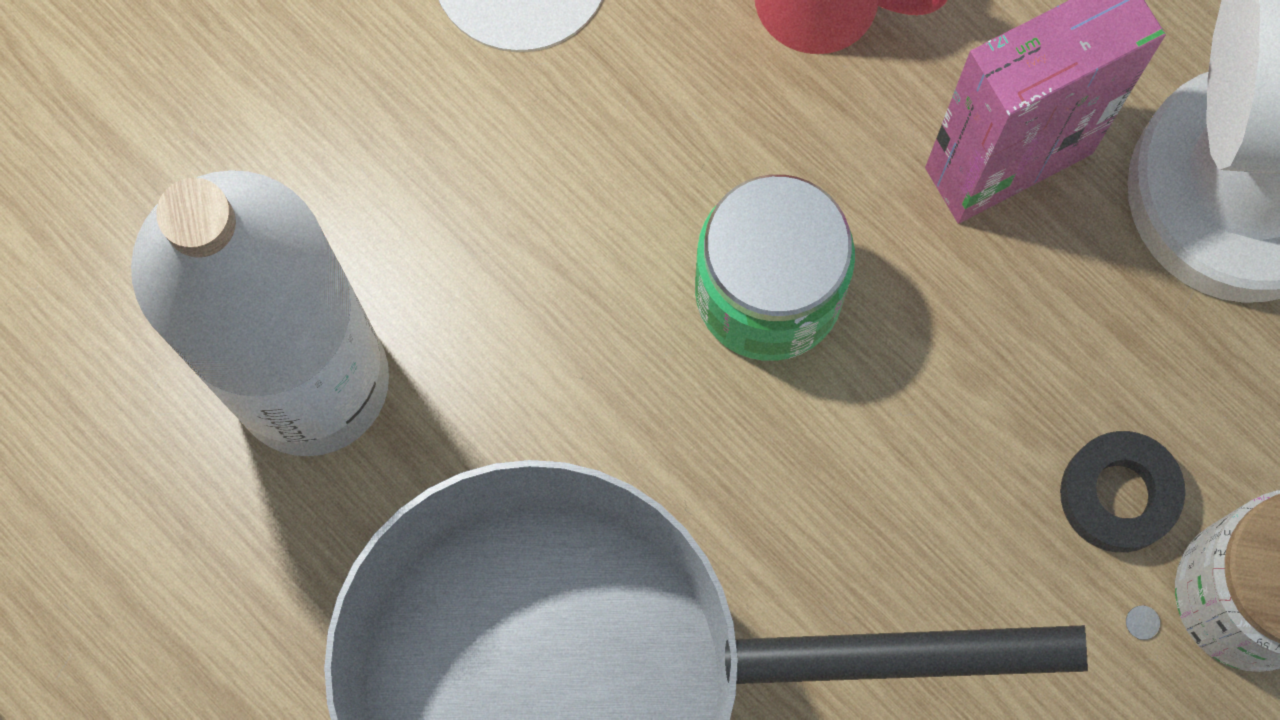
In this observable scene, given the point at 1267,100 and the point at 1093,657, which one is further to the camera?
the point at 1093,657

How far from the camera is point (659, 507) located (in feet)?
3.476

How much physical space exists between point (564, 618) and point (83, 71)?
420 mm

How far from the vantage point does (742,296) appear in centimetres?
110.5

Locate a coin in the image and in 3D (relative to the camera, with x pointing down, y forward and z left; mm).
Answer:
[1142,622], at (141, 1158, -270)

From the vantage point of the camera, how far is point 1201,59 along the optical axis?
48.55 inches

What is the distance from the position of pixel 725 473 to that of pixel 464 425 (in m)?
0.146

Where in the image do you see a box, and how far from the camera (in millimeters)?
(1039, 99), 1037 millimeters

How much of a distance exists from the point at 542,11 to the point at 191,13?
7.99 inches

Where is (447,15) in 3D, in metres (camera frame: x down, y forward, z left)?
(-0.198, 1.240, 0.111)

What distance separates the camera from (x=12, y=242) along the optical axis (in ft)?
3.979

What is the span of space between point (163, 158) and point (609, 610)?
1.188ft

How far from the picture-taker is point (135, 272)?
0.961 meters

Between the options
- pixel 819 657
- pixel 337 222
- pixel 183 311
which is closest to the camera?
pixel 183 311

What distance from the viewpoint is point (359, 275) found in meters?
1.207

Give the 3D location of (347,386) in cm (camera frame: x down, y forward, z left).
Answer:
(1.3, 109.3, 14.8)

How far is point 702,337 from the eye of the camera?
3.929 ft

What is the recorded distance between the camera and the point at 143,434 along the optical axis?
1187mm

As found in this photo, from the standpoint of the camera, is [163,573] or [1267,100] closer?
[1267,100]
